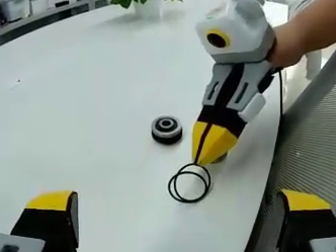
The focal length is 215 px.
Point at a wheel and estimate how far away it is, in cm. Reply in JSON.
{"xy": [167, 128], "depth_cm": 28.6}
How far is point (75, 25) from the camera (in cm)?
88.9
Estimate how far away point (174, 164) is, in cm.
26.0
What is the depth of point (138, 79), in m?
0.441
